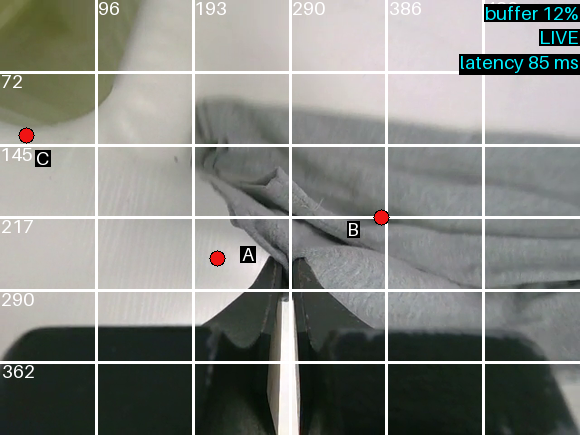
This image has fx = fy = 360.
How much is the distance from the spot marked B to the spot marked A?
5.7 in

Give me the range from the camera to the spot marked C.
10.6 in

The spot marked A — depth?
11.8 in

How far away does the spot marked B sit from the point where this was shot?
12.3 in

